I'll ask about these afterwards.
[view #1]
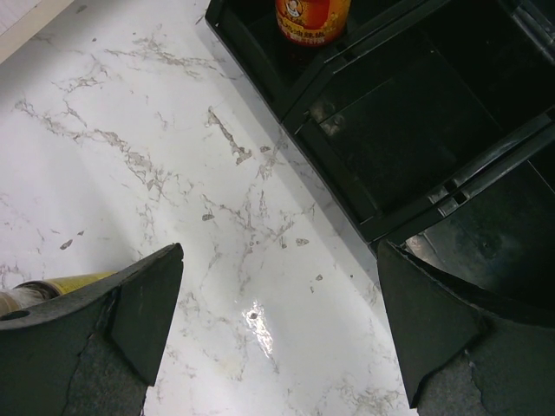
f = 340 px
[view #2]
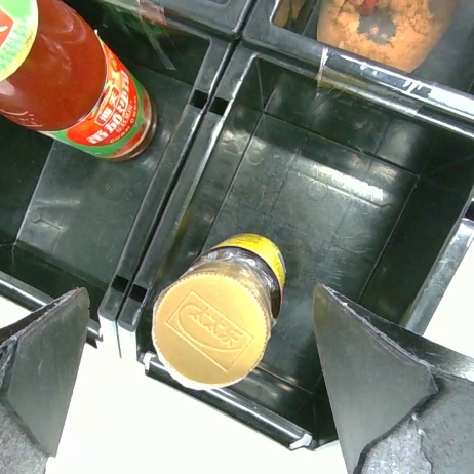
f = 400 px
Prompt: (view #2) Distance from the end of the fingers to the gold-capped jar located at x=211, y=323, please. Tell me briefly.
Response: Straight-line range from the fingertips to the gold-capped jar located at x=211, y=323: 0.052 metres.

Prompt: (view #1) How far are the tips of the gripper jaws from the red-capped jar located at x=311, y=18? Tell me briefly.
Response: The distance separating the red-capped jar located at x=311, y=18 from the fingertips is 0.180 metres.

